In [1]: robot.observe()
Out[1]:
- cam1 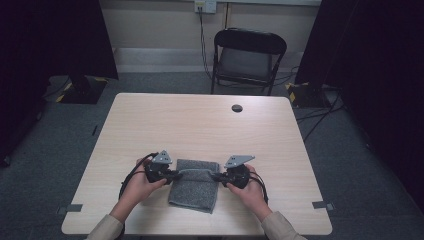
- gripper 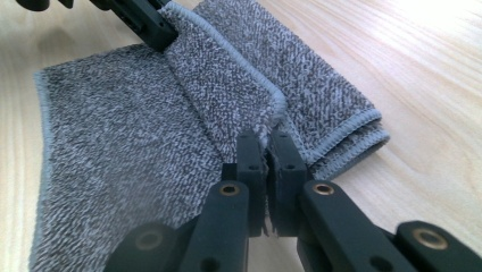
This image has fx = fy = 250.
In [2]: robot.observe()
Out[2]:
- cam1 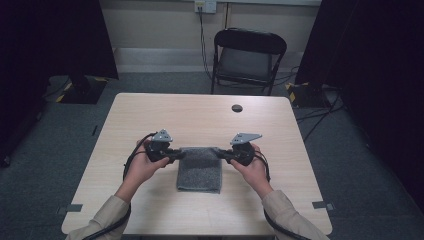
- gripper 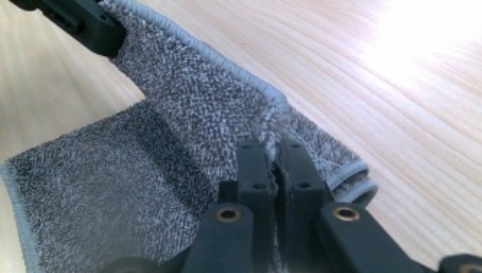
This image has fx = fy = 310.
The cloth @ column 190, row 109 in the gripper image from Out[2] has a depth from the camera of 139 millimeters.
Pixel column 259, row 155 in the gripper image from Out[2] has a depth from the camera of 92 millimeters.
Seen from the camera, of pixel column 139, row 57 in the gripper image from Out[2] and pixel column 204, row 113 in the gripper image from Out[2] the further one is pixel column 139, row 57 in the gripper image from Out[2].
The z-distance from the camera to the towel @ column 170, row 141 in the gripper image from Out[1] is 112 millimeters.
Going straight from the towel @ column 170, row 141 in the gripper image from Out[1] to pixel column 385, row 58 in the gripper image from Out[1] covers 139 millimeters.
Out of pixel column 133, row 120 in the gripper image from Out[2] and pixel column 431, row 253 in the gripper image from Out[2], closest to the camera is pixel column 431, row 253 in the gripper image from Out[2].
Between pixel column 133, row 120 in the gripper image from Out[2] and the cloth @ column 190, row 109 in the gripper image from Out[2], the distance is 89 millimeters.
